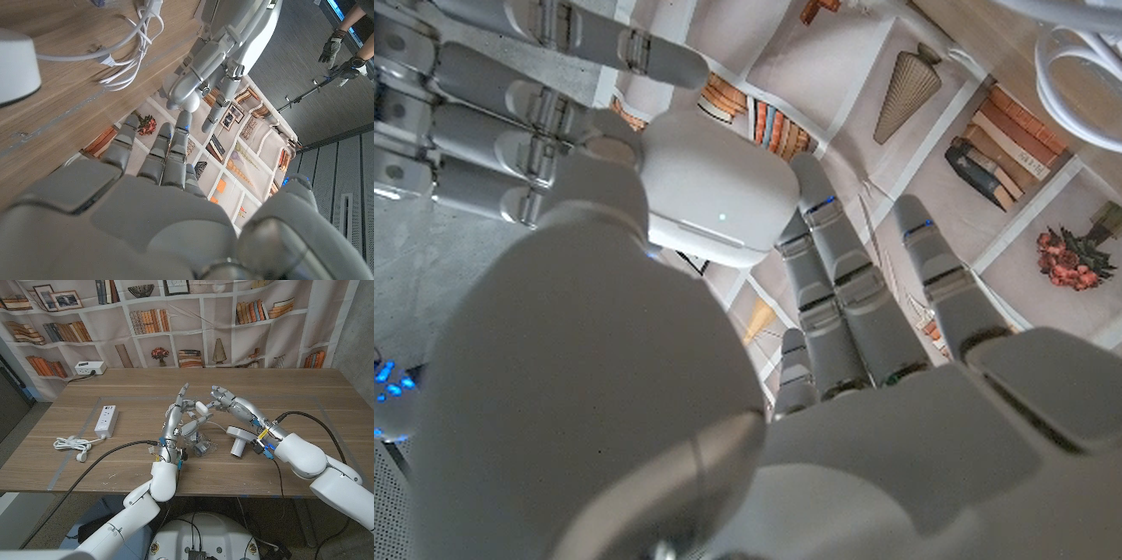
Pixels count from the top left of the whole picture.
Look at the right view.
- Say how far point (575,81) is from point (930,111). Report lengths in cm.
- 84.2cm
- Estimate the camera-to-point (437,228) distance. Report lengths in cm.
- 103.2cm
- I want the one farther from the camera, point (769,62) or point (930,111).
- Point (769,62)
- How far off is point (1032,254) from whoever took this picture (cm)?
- 49.8cm
